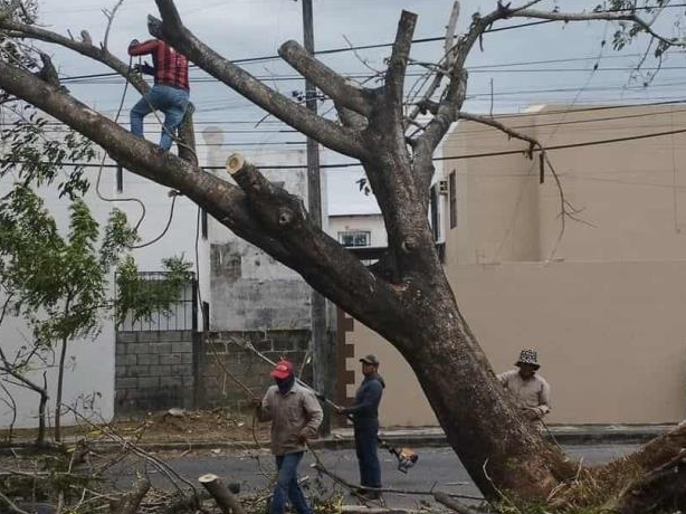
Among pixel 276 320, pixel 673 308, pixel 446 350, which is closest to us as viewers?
pixel 446 350

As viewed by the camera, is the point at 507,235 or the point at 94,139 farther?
the point at 507,235

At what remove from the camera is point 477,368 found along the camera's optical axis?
319 inches

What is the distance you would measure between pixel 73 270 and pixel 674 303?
9.89m

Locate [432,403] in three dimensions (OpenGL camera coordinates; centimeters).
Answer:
(66, -107, -830)

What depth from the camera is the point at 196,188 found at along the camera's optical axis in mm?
8027

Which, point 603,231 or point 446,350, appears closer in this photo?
point 446,350

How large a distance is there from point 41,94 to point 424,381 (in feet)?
11.3

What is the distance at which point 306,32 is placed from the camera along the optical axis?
18.1 m

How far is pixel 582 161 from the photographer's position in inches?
860

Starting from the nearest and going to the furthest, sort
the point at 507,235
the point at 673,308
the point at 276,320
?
1. the point at 673,308
2. the point at 507,235
3. the point at 276,320

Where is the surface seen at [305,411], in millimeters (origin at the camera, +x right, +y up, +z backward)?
(-316, -1305, -9623)

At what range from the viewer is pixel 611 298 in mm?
19276

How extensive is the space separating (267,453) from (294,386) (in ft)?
21.8

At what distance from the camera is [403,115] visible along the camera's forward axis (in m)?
9.11

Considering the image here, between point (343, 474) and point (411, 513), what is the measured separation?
16.3ft

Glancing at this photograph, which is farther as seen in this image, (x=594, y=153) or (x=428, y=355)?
(x=594, y=153)

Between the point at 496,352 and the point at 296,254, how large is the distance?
11800 mm

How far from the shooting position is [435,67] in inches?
378

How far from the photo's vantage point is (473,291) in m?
19.3

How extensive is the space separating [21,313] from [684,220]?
12.5m

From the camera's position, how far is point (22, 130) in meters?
13.2

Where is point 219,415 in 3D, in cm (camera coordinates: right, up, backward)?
(-216, -277, -1998)
